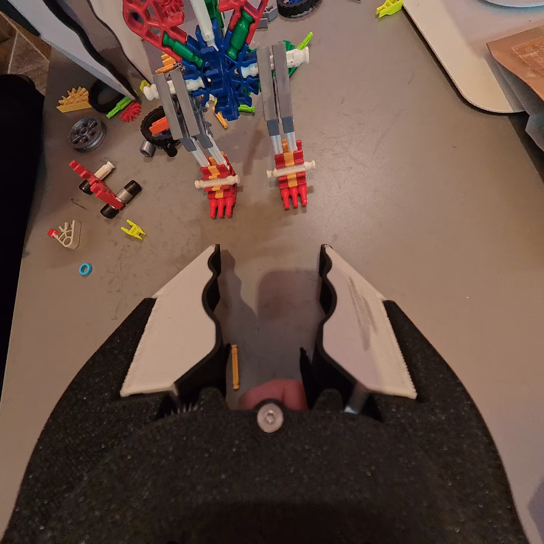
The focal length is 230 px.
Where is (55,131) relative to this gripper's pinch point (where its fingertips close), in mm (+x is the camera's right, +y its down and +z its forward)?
(-226, -132, 85)

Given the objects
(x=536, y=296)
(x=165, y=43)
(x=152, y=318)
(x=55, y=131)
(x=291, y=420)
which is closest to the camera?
(x=291, y=420)

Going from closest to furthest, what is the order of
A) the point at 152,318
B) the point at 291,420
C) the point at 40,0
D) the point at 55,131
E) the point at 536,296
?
the point at 291,420
the point at 152,318
the point at 536,296
the point at 40,0
the point at 55,131

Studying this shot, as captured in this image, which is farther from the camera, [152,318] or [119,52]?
[119,52]

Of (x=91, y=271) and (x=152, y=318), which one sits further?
(x=91, y=271)

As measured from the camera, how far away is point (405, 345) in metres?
0.073

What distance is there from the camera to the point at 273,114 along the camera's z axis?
0.387ft

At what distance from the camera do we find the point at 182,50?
10.4 centimetres

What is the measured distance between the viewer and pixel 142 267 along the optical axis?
0.583 feet

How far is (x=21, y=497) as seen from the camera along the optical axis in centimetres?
4.6

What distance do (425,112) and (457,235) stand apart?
0.095 meters

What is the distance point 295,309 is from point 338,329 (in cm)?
7.0

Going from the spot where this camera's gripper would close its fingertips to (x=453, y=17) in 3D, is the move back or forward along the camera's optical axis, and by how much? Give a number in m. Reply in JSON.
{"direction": "forward", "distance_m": 0.022}

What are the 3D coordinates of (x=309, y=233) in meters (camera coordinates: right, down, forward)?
(0.026, -0.027, 0.159)

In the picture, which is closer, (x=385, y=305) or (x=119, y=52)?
(x=385, y=305)

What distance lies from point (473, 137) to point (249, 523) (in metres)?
0.223

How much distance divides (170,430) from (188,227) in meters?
0.153

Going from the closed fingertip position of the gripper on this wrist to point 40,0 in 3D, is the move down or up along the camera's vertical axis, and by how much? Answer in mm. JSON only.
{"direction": "up", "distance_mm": 174}

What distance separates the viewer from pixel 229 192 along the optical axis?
0.167 metres

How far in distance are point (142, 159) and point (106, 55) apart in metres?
0.160

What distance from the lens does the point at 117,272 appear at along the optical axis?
181 millimetres

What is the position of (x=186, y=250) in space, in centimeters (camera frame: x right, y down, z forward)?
(-6.5, -1.7, 17.4)

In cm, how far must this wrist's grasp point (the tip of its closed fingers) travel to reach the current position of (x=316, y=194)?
5.3

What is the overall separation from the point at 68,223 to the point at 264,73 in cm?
19.9

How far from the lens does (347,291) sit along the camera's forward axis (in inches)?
3.78

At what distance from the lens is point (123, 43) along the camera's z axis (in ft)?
0.598

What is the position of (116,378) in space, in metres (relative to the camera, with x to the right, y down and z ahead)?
(-0.043, 0.029, 0.063)
